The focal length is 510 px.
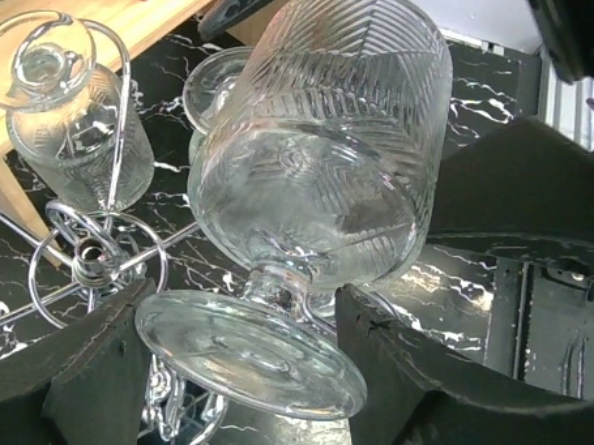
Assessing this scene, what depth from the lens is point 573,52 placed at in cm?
15.9

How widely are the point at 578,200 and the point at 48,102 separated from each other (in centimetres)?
21.4

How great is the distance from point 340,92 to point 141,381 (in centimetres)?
8.7

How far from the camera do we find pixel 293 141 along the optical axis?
4.65 inches

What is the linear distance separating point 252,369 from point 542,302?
0.573 meters

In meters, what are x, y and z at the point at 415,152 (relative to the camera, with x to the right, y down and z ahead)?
(0.029, -0.017, 0.127)

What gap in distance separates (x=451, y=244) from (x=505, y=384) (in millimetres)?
92

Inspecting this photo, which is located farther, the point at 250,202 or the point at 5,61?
the point at 5,61

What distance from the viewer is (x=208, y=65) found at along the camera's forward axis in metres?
0.246

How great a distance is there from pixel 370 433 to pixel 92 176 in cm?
22.3

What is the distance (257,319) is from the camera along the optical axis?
10.4 centimetres

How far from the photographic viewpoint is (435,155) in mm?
138

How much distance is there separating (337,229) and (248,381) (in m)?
0.043

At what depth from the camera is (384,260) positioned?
13.6cm

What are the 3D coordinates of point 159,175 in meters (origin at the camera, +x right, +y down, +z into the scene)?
(-0.162, -0.056, 0.592)

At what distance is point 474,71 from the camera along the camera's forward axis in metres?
0.748

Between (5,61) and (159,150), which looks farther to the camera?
(159,150)

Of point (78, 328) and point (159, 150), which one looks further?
point (159, 150)

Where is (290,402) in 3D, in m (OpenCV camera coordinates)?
(-0.001, 0.038, 0.107)

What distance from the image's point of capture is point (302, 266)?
13.2 centimetres

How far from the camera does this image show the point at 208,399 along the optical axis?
482 mm

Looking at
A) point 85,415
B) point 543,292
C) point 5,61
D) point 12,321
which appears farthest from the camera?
point 543,292

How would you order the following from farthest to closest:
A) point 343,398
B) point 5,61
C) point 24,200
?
1. point 24,200
2. point 5,61
3. point 343,398
